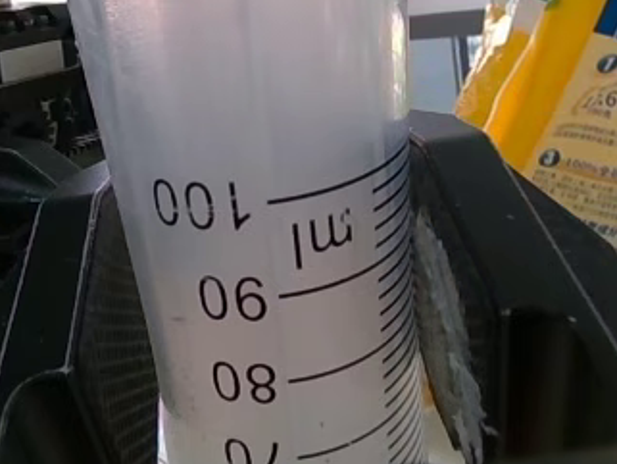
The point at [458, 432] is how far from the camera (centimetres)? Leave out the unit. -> 7.8
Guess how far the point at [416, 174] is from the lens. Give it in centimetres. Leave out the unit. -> 8.4
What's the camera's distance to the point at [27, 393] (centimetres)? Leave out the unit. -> 6.1
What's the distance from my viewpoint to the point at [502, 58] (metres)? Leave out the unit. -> 0.383
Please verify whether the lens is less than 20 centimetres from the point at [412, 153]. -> Yes.
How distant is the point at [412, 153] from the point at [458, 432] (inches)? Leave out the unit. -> 1.1
